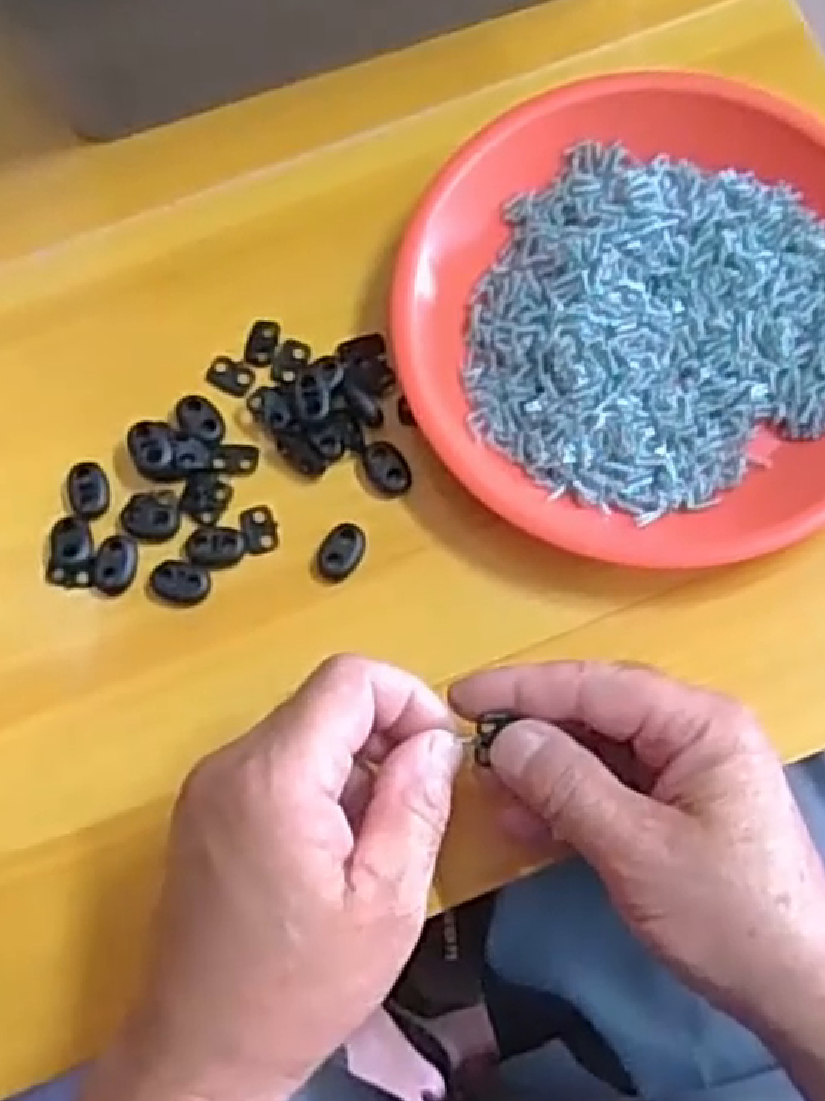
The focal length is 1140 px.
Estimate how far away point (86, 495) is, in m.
0.425
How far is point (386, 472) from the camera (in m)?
0.429
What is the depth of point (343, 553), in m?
0.421
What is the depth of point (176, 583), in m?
0.419
